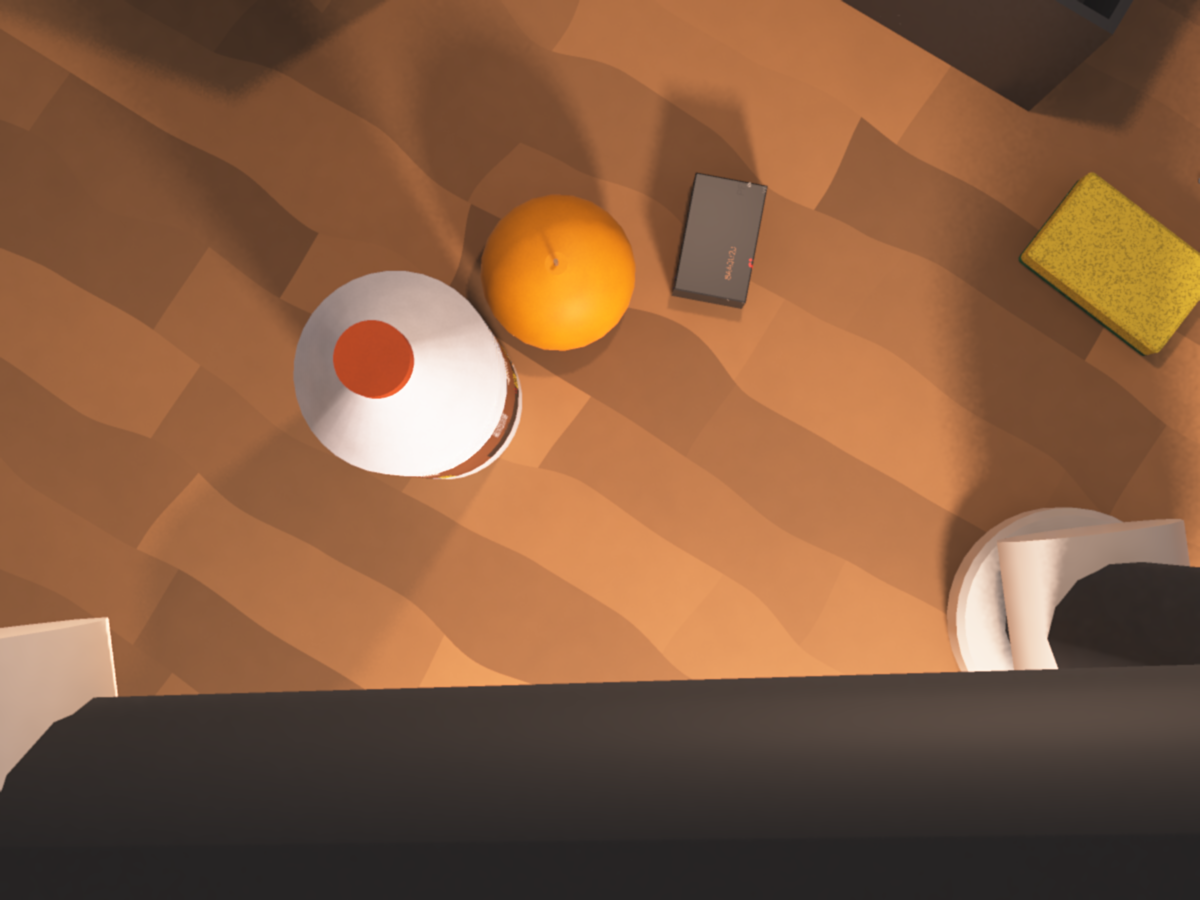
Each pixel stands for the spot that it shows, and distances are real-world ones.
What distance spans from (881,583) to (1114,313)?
195 mm

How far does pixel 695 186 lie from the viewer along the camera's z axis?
0.98m

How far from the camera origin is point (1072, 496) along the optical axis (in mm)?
1013

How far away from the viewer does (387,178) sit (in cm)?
101.9

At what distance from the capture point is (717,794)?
37.4 cm

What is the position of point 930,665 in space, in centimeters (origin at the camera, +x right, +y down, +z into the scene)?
(18.4, 12.0, 101.1)

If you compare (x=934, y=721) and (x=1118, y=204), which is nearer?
(x=934, y=721)

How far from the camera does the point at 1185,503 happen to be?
1013mm

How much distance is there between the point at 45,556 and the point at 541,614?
0.28 m

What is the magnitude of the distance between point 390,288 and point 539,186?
27.1 centimetres

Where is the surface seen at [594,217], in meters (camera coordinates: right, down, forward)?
(-0.003, -0.122, 0.954)

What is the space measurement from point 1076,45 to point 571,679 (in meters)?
0.43

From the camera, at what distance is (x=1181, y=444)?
1014 millimetres

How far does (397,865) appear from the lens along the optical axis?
0.38 m

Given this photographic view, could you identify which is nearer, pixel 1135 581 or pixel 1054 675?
pixel 1054 675

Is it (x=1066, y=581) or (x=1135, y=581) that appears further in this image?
(x=1066, y=581)

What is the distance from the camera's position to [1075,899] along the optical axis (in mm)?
356
